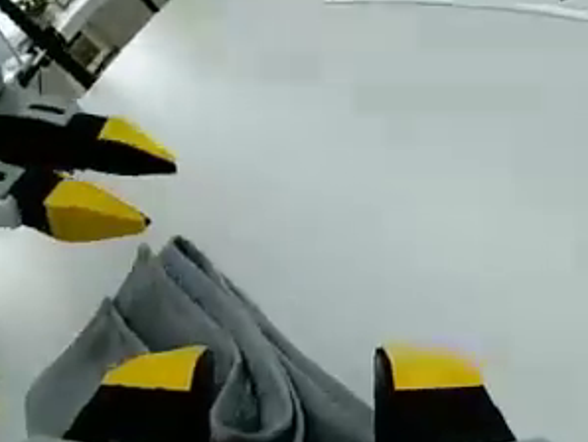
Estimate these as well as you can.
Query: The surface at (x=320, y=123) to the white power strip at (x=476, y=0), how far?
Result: 0.154 m.
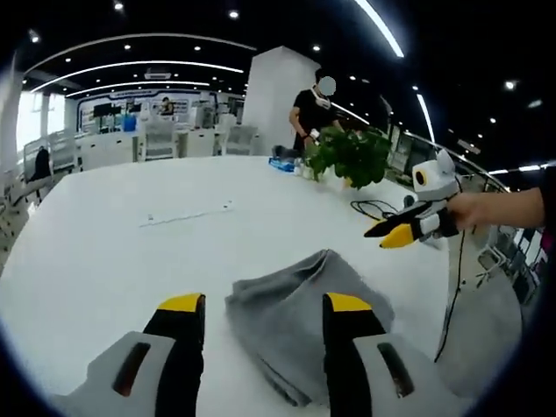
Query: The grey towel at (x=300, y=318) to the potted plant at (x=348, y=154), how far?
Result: 0.649 m.
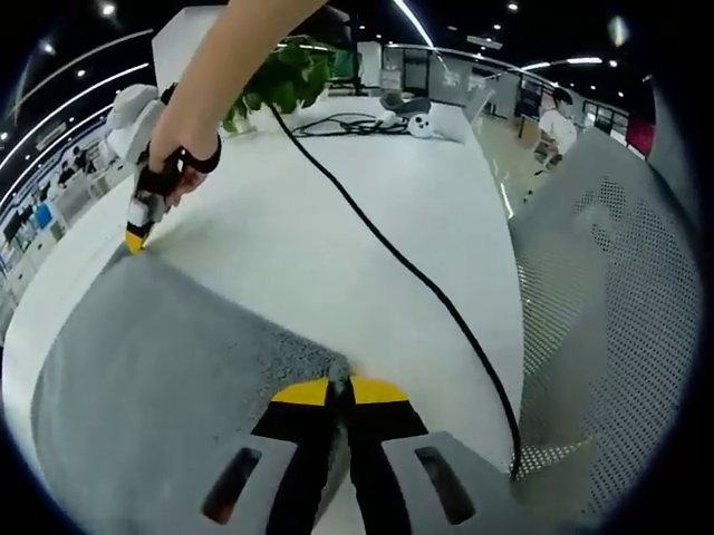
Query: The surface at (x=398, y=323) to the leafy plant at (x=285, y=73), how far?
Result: 0.627 m.
